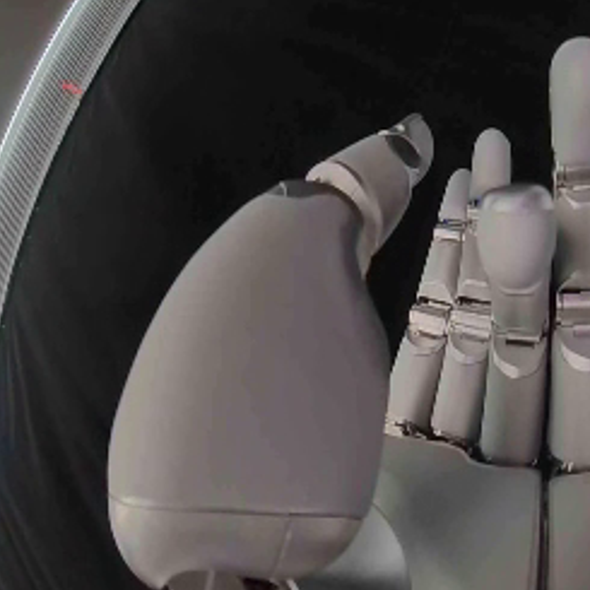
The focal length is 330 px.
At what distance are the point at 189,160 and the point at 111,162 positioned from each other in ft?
1.16

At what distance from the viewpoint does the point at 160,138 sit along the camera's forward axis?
861mm

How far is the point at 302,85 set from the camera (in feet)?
2.25

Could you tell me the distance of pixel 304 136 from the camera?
665mm

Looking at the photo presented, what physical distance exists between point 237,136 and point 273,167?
13.3cm

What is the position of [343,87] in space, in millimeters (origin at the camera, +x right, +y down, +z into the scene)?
(93, -352, 641)

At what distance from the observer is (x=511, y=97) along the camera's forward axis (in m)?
0.48

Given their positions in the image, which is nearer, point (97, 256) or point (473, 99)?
point (473, 99)

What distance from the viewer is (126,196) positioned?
0.88 m

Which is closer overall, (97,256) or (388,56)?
(388,56)

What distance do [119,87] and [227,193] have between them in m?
0.69

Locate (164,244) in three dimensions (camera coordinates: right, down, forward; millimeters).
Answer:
(-321, -92, 788)

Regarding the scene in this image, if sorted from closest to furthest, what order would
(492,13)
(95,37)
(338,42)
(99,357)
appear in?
(492,13), (338,42), (99,357), (95,37)

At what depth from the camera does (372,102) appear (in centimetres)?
60.9

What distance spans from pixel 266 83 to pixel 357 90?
0.24 m

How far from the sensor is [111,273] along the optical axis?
857mm

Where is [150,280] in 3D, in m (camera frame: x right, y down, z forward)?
(-0.359, -0.022, 0.792)

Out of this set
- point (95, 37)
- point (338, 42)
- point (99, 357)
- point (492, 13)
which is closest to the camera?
point (492, 13)

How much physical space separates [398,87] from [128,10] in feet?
4.16

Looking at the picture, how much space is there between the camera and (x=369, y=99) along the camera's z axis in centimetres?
61.2

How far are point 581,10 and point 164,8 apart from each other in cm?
132.1

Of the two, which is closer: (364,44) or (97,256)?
(364,44)

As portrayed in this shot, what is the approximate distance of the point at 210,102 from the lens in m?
0.80
